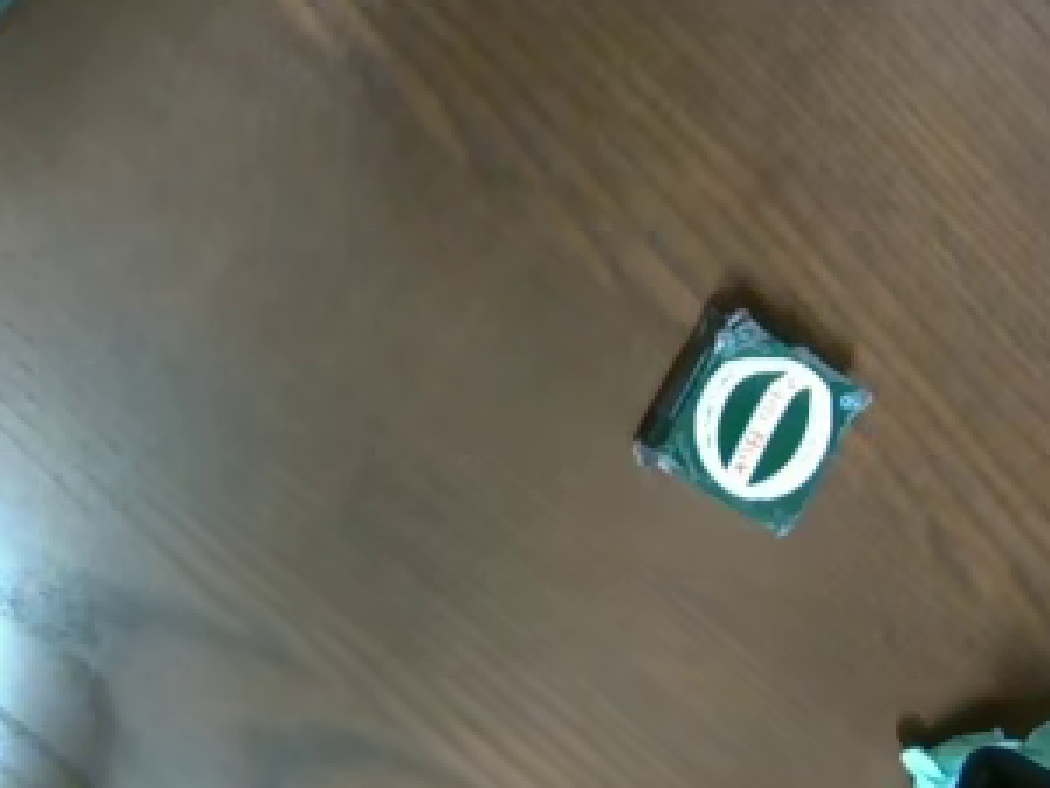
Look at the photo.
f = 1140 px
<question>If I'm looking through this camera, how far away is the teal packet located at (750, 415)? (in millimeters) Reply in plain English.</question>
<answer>The teal packet located at (750, 415) appears at a camera distance of 412 mm.</answer>
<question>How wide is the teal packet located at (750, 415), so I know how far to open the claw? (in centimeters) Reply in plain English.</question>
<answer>For the teal packet located at (750, 415), the width is 6.6 cm.</answer>
